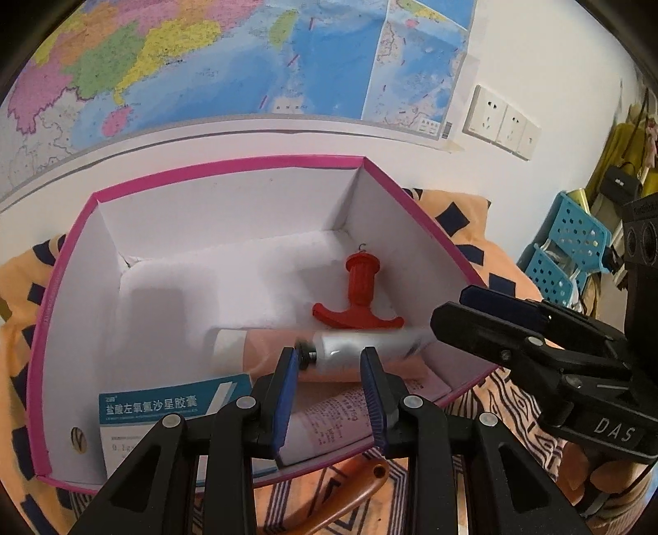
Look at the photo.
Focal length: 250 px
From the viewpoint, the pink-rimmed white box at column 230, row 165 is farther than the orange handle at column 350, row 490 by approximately 3 in.
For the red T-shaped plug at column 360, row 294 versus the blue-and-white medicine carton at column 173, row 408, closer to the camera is the blue-and-white medicine carton.
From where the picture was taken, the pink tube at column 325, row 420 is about 6 in away.
